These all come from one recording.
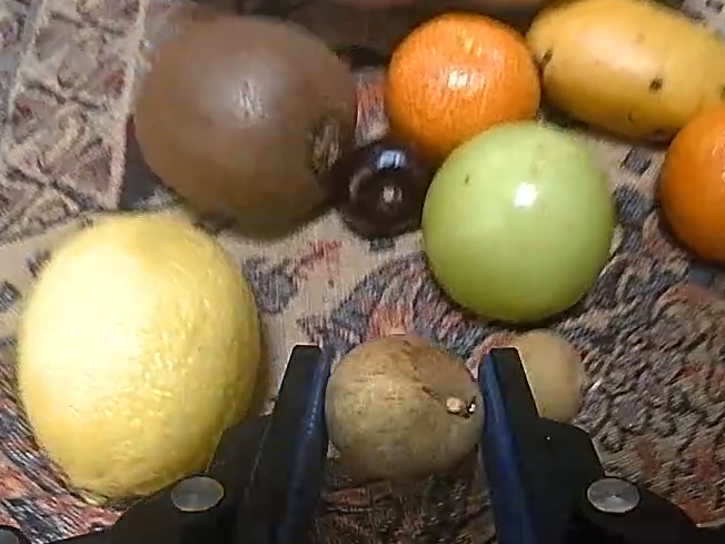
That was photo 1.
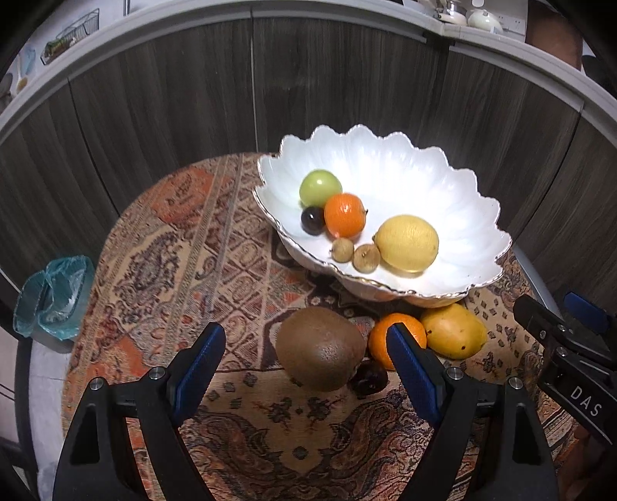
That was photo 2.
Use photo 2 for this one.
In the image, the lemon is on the right.
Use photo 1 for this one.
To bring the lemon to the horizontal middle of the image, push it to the right.
